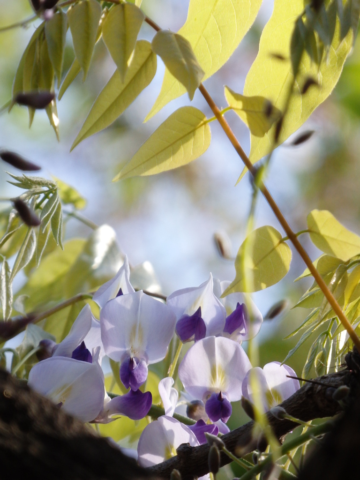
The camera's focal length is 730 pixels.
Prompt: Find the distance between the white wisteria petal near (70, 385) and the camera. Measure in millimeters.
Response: around 206mm

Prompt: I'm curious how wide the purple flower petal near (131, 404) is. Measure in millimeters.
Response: around 9mm

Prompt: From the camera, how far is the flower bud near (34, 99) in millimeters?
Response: around 205mm

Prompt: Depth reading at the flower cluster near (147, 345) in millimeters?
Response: around 228mm

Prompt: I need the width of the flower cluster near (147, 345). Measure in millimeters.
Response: around 79mm

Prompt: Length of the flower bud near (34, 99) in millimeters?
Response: around 11mm

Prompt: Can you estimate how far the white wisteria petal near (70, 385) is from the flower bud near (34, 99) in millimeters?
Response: around 81mm

